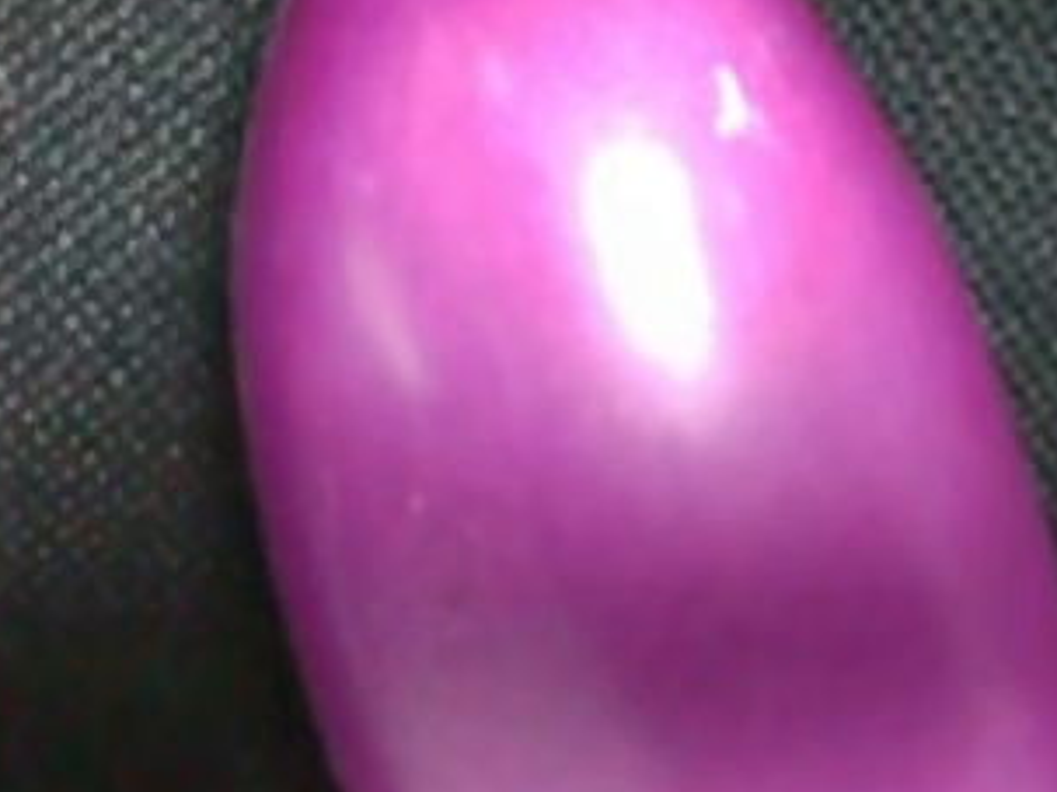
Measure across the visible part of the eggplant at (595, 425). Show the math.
True span ≈ 4.6 cm
Endpoints: (268, 532), (971, 304)
Span in pixels = √((971 − 268)² + (532 − 304)²) = 739 px
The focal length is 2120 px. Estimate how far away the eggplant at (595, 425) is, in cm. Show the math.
Depth = focal length × true span / span in pixels = 2120 × 4.6 / 739 = 13.2 cm
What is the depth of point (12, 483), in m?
0.16
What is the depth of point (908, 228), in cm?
13.0
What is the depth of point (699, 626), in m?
0.12
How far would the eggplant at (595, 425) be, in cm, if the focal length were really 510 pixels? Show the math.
Depth = focal length × true span / span in pixels = 510 × 4.6 / 739 = 3.2 cm
